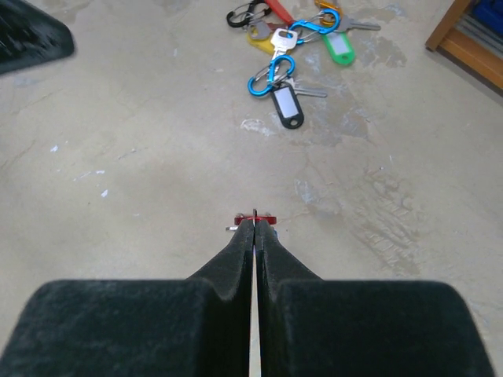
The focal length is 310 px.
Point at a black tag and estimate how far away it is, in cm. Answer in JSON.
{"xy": [287, 105], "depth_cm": 28.9}
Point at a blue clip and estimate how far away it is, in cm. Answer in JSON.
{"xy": [275, 63], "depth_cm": 29.6}
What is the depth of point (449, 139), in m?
0.277
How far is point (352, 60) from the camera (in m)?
0.295
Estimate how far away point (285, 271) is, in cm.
8.3
